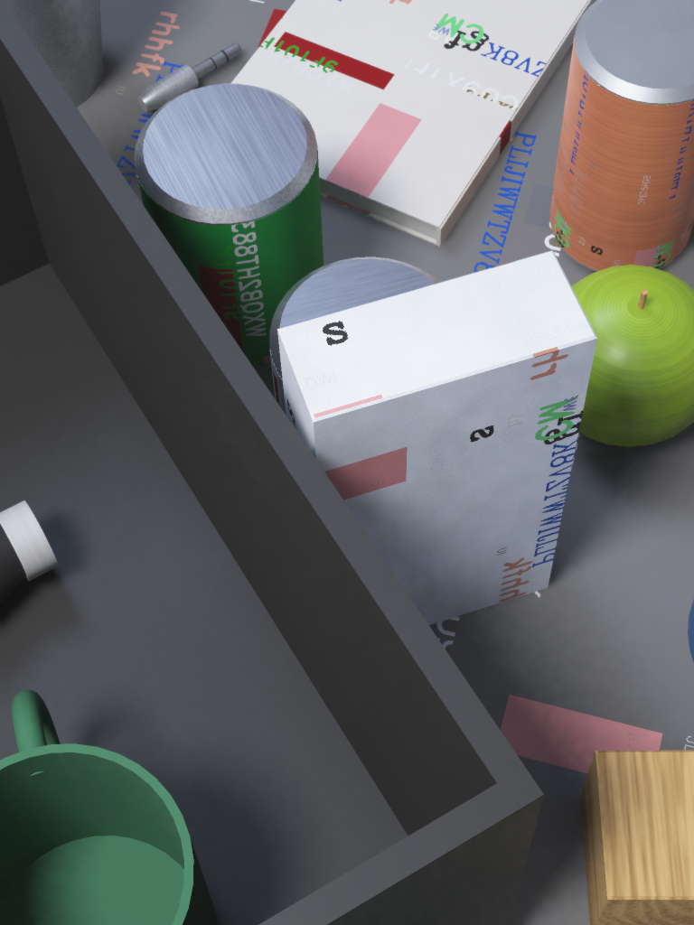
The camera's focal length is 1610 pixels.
Prompt: In three-dimensional space, how far apart are the box at (450,425) and the can at (235,200)? No need to be exact.
Response: 160mm

Prompt: I want to know how far the mug at (90,836) is from the surface at (79,499). No need to be exact.
Response: 149mm

Prompt: which of the box at (450,425) and the mug at (90,836) does the camera see from farther away
Response: The mug

Prompt: Which is at less depth: the surface at (688,256) or the can at (235,200)?
Response: The can at (235,200)

Prompt: How far does the surface at (574,493) lie from the point of view of this shot? No need to be exact.
Response: 688mm

